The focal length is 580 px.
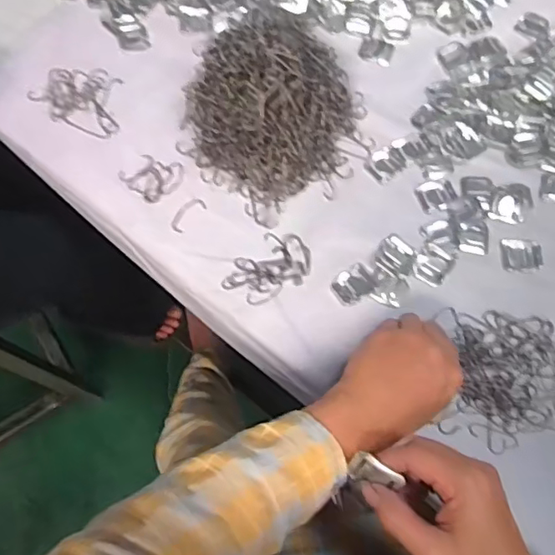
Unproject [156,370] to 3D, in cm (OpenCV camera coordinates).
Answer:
(-26.9, 20.8, 129.0)

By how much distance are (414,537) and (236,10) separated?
556 millimetres

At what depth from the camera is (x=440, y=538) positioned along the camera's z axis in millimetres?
335

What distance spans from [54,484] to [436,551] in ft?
3.761

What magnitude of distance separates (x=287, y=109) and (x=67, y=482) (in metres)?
1.086

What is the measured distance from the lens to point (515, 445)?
0.479 m

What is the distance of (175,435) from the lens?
0.834 metres

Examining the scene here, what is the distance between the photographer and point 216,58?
53.6 centimetres

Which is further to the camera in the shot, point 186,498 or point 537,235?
point 537,235

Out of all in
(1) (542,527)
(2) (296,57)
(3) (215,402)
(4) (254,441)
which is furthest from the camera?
(3) (215,402)

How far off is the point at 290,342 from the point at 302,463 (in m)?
0.155

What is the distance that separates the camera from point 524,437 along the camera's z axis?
0.482m

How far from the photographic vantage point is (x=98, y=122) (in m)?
0.598

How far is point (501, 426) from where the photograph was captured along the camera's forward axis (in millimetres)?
484

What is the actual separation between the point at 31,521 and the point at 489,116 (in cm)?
121.7

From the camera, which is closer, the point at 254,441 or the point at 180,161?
the point at 254,441

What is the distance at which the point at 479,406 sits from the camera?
49.0cm

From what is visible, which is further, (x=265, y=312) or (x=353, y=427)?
(x=265, y=312)

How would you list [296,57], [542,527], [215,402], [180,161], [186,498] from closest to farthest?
[186,498]
[542,527]
[296,57]
[180,161]
[215,402]

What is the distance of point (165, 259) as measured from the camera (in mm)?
548

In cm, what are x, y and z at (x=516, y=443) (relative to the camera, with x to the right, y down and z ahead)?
(19.8, 13.8, 48.0)

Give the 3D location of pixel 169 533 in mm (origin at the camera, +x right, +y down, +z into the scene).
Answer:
(-61, 145, 328)

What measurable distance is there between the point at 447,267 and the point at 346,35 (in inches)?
11.39
